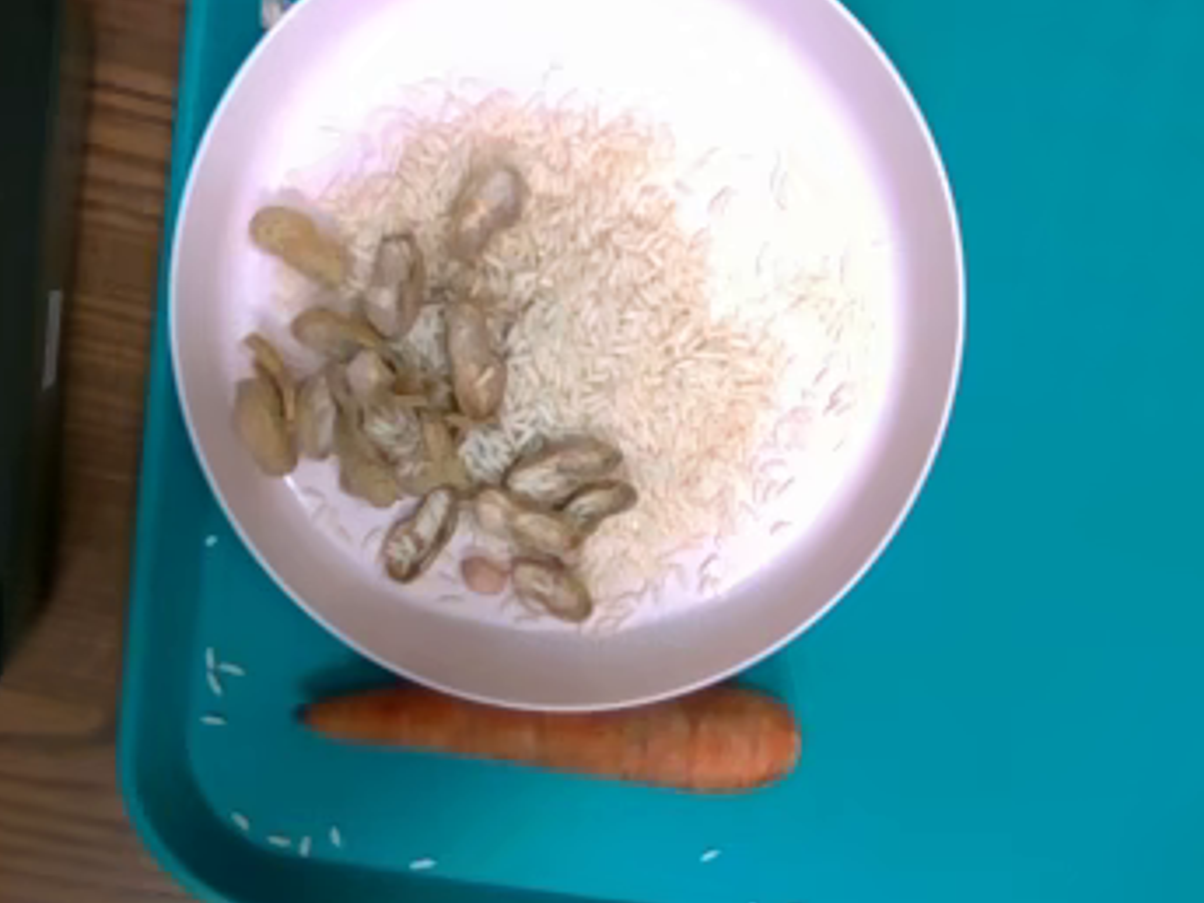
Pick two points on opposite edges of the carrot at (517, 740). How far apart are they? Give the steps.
Physical span ≈ 12.1 cm
Edge pixels: (341, 740), (799, 740)
Apparent span = 799 − 341 = 458 px
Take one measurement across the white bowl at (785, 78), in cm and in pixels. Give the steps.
Physical span ≈ 18.8 cm
Edge pixels: (173, 343), (960, 343)
Apparent span = 960 − 173 = 787 px
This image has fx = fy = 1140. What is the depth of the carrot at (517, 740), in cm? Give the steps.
Distance = focal length × physical span / apparent span = 1140 × 12.1 / 458 = 30.1 cm
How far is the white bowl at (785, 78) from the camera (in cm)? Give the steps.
Distance = focal length × physical span / apparent span = 1140 × 18.8 / 787 = 27.2 cm
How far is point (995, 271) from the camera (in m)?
0.287
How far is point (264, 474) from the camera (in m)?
0.280
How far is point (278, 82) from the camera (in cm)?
25.5
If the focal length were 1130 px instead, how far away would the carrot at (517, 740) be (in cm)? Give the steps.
Distance = focal length × physical span / apparent span = 1130 × 12.1 / 458 = 29.9 cm
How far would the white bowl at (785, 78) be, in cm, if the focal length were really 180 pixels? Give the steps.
Distance = focal length × physical span / apparent span = 180 × 18.8 / 787 = 4.3 cm
